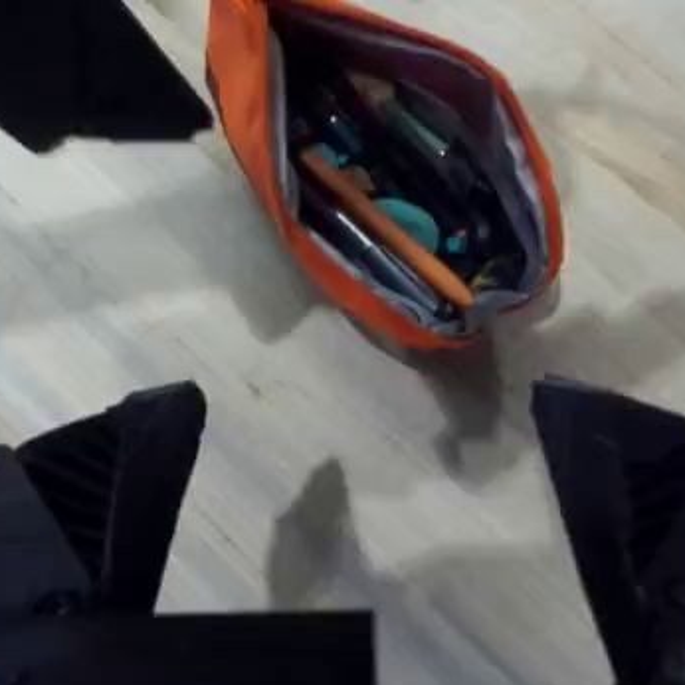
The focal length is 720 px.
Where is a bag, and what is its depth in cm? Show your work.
Location: (272, 36)
Edges: (270, 213), (502, 76)
Span in pixels = √((502 - 270)² + (213 - 76)²) = 269 px
True span ≈ 10.8 cm
Depth = focal length × true span / span in pixels = 720 × 10.8 / 269 = 28.9 cm
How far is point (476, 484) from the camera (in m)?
0.357
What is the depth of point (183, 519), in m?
0.367
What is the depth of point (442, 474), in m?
0.359
